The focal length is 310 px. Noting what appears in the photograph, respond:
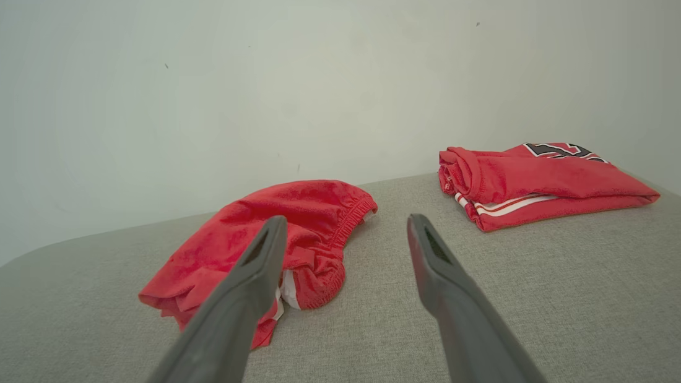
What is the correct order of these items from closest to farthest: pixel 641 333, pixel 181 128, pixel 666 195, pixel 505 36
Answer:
pixel 641 333
pixel 666 195
pixel 505 36
pixel 181 128

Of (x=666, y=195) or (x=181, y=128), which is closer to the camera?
(x=666, y=195)

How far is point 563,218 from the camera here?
0.293 meters

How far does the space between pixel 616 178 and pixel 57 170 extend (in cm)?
99.3

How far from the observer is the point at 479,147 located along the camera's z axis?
0.609 meters

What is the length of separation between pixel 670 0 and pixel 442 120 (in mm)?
436

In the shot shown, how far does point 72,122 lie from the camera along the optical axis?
642 mm

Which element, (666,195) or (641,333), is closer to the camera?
(641,333)

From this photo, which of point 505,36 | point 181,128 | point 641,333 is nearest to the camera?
point 641,333

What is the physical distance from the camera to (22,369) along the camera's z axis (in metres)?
0.262

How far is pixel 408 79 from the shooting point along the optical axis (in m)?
0.573

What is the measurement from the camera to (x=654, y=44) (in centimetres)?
51.3

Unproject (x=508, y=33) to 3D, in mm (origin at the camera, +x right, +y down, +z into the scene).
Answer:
(295, -279, 531)

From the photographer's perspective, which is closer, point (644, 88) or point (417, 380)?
point (417, 380)

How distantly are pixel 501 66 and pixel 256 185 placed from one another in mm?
535

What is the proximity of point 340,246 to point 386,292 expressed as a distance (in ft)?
0.263

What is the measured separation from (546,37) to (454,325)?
64.6 cm

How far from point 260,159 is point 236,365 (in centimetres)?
61.0

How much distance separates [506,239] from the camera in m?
0.282

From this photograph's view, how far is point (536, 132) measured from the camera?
0.590 metres

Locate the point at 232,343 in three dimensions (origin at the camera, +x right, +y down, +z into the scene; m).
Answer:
(-0.024, 0.033, 0.065)

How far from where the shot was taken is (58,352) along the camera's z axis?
0.891 feet

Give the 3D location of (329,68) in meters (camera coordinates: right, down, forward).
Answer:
(-0.021, -0.226, 0.575)
